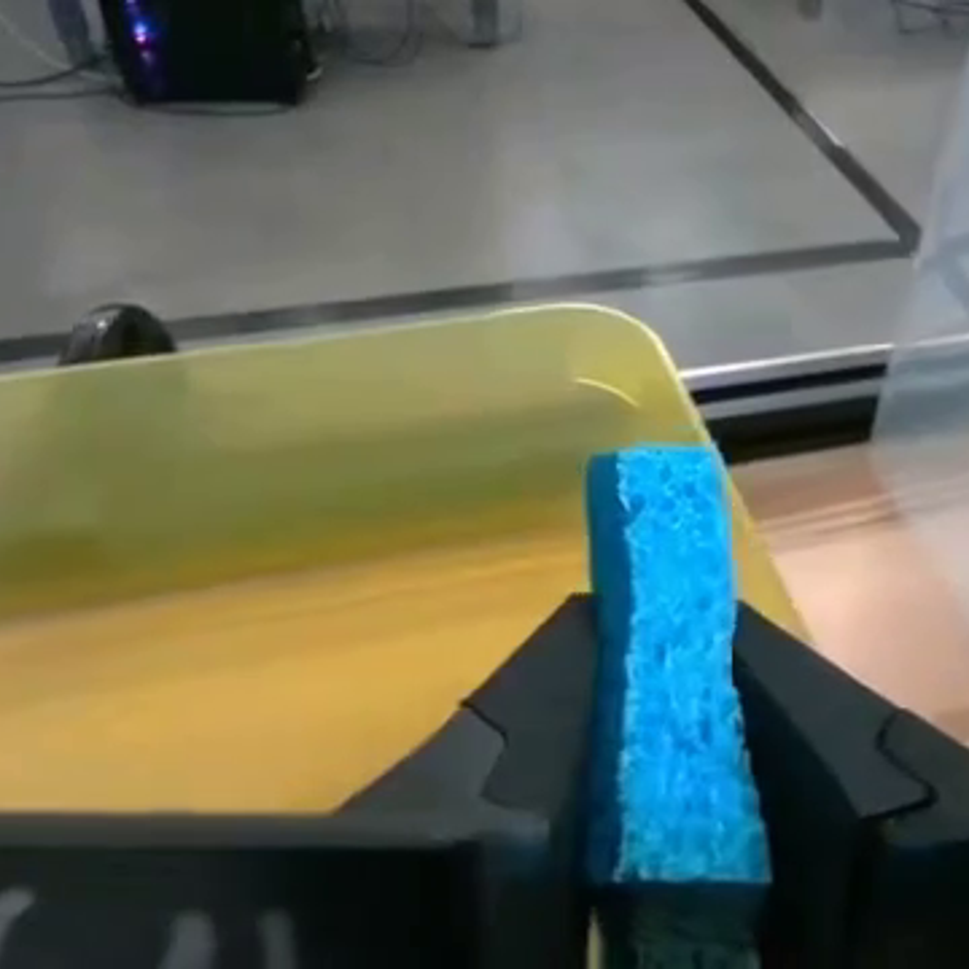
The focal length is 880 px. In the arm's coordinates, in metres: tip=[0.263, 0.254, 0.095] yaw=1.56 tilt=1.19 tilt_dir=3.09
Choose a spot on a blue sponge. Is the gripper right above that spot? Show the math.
Blue sponge: at (674, 671)
Where the gripper would land: (667, 644)
Error right in the image ≈ -0.004 m
Error up in the image ≈ -0.018 m
Image right, in the arm's axes = (cos(yaw), sin(yaw)) = (cos(1.56), sin(1.56)) = (0.011, 1.000)
Image up, in the arm's axes = (-sin(yaw), cos(yaw)) = (-1.000, 0.011)
Move = error right × image right + error up × image up = -0.004 × (0.011, 1.000) + (-0.018) × (-1.000, 0.011) = (0.018, -0.004) m
New position = tip + move = (0.263, 0.254) + (0.018, -0.004) = (0.281, 0.250) m
Length of the move = √(0.018² + (-0.004)²) = 0.018 m
Lined up (within 0.02 m)? 0.018 < 0.02, so yes
